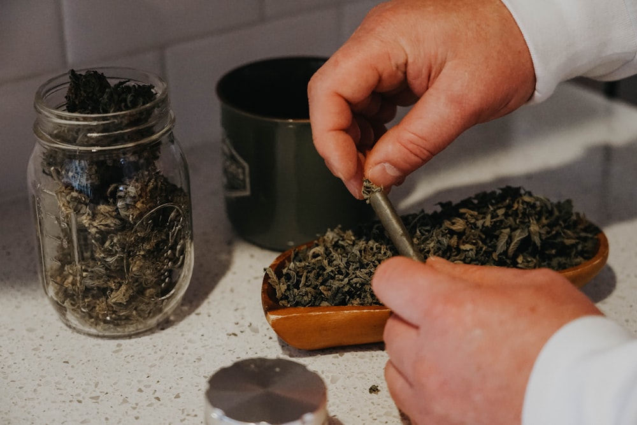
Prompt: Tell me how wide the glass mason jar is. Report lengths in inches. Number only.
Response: 3

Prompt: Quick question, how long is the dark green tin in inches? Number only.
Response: 4

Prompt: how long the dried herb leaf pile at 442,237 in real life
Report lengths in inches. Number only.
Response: 7

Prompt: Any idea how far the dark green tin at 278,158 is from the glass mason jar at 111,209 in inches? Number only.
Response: 4

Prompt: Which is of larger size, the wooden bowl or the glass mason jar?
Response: wooden bowl

